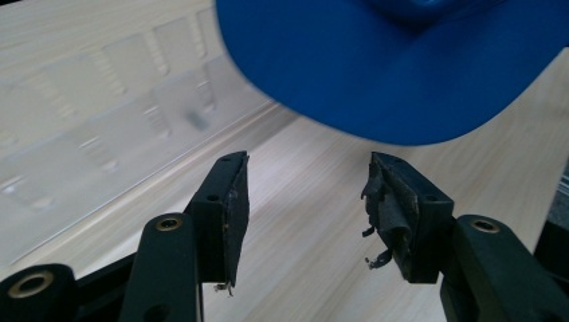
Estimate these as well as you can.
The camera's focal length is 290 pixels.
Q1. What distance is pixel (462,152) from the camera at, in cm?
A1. ~24.0cm

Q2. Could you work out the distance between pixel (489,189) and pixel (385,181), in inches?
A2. ~6.7in

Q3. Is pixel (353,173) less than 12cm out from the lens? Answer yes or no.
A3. no

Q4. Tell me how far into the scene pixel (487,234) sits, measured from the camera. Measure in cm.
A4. ~6.4cm

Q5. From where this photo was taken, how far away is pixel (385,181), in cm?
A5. ~9.7cm

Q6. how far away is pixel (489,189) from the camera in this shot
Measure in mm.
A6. ~217mm

